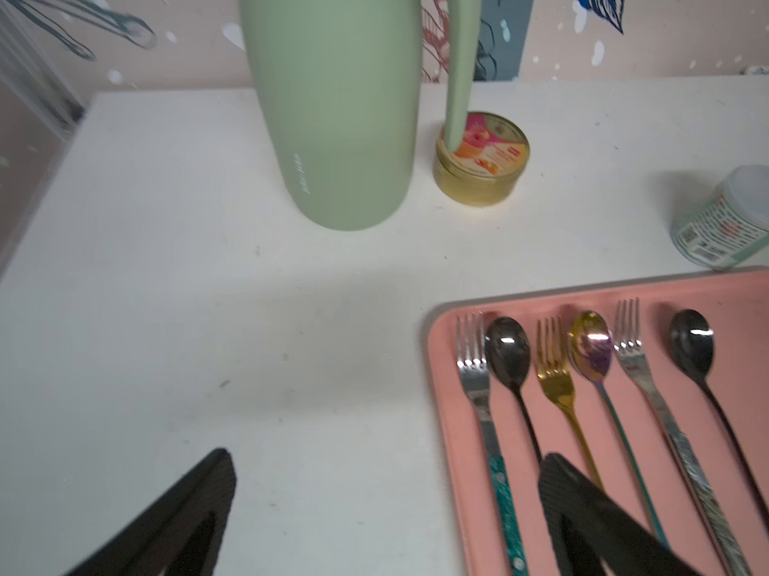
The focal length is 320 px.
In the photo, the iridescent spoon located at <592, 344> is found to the right of the gripper.
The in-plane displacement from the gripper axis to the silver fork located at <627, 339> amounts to 21 centimeters right and 8 centimeters down.
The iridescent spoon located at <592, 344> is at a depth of 27 centimeters.
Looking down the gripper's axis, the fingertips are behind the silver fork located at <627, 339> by 17 centimeters.
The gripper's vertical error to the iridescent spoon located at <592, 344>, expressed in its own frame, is 8 centimeters down.
